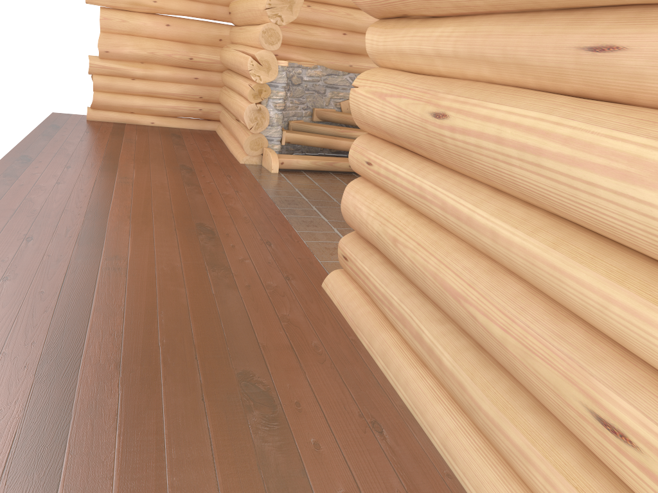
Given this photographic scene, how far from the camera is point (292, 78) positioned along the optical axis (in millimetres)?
8967

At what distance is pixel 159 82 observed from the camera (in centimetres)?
1057

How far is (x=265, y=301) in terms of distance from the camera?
13.0ft

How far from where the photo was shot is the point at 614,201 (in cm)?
176

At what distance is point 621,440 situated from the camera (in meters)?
1.71

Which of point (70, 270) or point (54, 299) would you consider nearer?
point (54, 299)

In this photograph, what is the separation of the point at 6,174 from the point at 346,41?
5.58 metres

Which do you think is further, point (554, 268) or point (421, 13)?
point (421, 13)

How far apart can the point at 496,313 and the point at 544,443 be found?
1.70 feet

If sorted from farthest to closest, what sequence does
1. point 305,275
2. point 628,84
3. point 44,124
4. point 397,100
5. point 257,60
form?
point 44,124, point 257,60, point 305,275, point 397,100, point 628,84

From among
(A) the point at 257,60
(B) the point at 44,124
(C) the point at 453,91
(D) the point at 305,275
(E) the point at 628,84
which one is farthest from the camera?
(B) the point at 44,124

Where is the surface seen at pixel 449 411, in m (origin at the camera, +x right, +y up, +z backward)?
(0.57, -0.79, -2.71)

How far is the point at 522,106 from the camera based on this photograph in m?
2.28

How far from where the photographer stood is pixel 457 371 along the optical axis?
8.70 feet

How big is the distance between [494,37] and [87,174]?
17.9 feet

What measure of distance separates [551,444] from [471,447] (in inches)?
18.3

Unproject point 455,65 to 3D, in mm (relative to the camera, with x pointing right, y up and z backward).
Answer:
(656, 938, -2945)

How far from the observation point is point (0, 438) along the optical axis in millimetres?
2368

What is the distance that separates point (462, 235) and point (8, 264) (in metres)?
3.19

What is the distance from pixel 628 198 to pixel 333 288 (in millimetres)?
2652

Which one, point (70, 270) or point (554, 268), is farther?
point (70, 270)

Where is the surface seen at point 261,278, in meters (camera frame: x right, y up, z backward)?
(-0.51, -0.25, -4.33)

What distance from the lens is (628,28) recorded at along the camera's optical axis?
6.17ft
